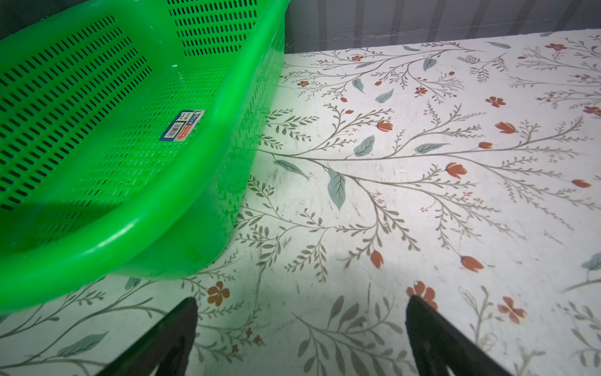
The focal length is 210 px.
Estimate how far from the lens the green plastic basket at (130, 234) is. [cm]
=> 7.1 cm
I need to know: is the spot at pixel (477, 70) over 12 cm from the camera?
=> yes
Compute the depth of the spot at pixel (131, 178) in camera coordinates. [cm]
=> 20.5 cm
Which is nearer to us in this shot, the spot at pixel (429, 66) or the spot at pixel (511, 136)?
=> the spot at pixel (511, 136)
